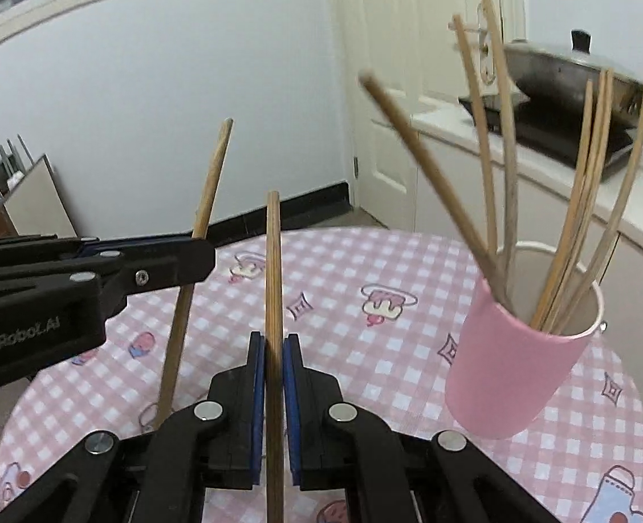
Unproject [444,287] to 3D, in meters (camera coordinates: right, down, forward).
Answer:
(0.120, 0.025, 0.328)

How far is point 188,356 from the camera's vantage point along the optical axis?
0.282 metres

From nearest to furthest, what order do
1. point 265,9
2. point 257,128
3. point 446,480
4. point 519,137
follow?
point 446,480, point 519,137, point 265,9, point 257,128

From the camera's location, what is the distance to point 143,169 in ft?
4.431

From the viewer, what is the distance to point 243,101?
1405 millimetres

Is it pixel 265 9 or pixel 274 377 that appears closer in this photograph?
pixel 274 377

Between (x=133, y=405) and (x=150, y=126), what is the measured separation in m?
1.356

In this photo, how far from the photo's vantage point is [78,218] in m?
1.290

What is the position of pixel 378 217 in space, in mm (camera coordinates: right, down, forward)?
(288, -216, 1735)

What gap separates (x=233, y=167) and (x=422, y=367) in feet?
4.814

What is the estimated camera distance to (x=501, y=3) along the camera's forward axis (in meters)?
0.666

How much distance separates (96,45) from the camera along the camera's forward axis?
0.983 metres

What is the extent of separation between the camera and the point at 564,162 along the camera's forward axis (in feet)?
1.318

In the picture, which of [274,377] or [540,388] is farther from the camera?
[540,388]

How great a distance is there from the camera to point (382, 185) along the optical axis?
160.6 centimetres

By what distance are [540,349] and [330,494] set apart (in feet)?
0.484

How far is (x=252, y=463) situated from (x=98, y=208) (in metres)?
1.609

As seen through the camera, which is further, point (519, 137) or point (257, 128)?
point (257, 128)

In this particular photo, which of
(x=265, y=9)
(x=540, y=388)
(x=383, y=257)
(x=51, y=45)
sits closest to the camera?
(x=540, y=388)

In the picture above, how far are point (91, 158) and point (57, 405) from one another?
4.396ft

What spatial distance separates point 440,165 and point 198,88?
1.161 metres

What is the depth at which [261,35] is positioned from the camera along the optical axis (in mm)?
1272

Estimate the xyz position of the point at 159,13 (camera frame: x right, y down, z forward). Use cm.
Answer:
(-60.4, -99.6, 103.9)
